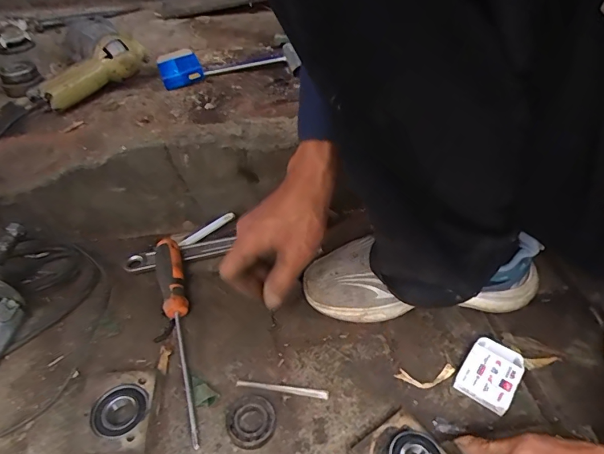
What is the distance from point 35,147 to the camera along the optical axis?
1.753 ft

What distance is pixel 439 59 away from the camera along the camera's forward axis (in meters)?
0.190

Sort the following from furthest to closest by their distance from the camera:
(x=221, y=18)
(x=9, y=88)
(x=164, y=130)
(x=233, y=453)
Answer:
(x=221, y=18) → (x=9, y=88) → (x=164, y=130) → (x=233, y=453)

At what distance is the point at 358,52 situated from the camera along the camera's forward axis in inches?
8.08

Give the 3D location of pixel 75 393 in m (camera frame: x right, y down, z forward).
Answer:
(-0.233, 0.171, 0.435)

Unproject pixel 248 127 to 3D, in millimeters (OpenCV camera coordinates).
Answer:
(-68, -126, 535)

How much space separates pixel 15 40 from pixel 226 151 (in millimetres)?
525

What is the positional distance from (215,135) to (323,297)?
23.9cm

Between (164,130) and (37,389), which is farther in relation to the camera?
(164,130)

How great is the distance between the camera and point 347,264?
0.489m

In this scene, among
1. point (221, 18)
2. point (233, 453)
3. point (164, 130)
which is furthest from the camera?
point (221, 18)

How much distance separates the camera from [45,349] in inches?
18.69

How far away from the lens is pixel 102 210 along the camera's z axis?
569 millimetres

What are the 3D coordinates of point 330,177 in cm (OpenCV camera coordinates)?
(2.6, -4.7, 39.6)

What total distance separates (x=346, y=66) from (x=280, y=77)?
42.3 centimetres

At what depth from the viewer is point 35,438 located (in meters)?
0.402

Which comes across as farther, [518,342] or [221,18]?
[221,18]

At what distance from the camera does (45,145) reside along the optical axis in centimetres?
53.1

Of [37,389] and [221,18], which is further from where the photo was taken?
[221,18]

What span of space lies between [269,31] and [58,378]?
612 mm

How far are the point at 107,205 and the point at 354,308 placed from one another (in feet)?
1.152

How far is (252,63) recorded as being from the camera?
0.625m

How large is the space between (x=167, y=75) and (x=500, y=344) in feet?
1.727
